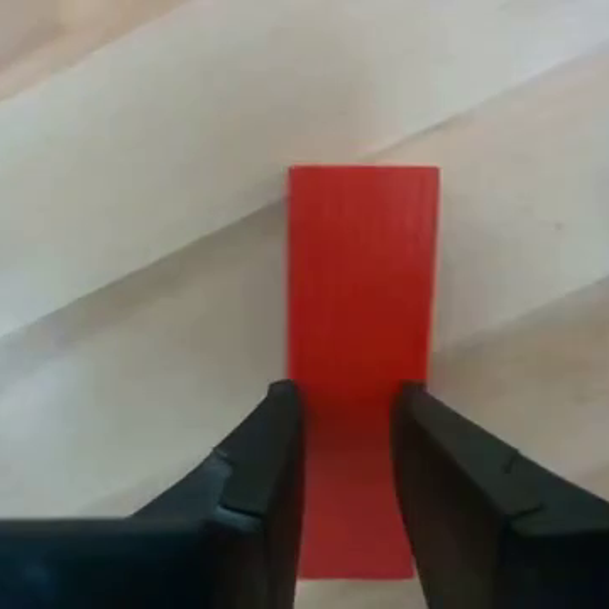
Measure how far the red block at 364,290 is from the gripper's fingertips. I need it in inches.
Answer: 0.9 inches.
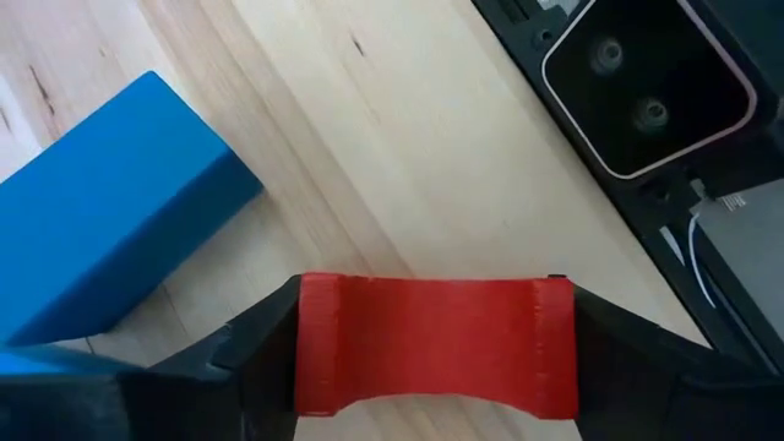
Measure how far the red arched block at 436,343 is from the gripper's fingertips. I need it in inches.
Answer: 0.9 inches.
